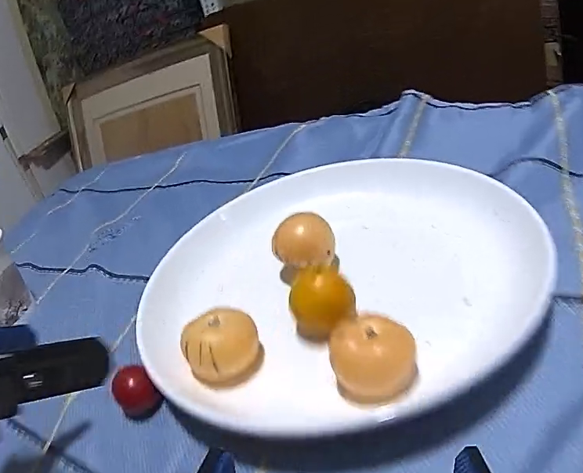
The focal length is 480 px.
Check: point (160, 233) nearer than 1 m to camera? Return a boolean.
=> true
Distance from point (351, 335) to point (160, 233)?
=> They're about 296 mm apart.
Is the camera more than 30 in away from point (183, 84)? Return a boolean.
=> true
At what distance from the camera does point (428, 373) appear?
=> About 226 mm from the camera.
